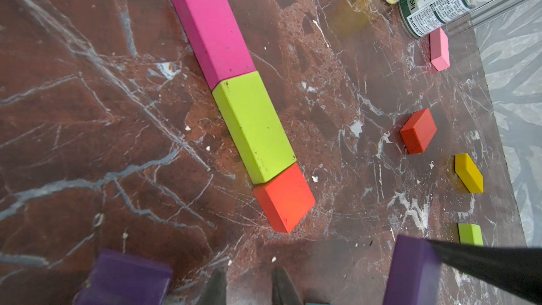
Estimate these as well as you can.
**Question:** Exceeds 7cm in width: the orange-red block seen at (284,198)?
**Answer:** No

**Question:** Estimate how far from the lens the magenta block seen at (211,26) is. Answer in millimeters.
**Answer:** Close to 122mm.

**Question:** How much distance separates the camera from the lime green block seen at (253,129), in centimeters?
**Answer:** The depth is 12.5cm.

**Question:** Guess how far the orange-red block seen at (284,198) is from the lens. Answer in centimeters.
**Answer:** The camera is 12.8cm from the orange-red block seen at (284,198).

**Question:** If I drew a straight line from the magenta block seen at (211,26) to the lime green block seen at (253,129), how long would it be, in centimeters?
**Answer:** Around 5.9cm, point to point.

